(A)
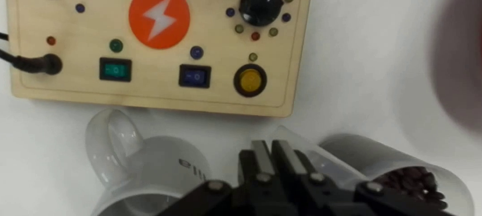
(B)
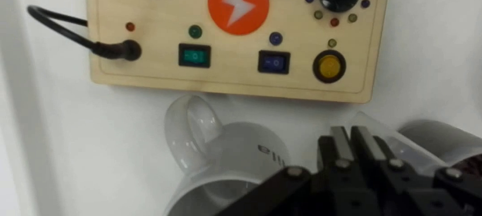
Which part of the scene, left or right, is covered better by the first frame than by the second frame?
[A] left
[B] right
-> [B]
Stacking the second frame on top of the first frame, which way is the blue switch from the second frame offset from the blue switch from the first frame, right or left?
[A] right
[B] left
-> [A]
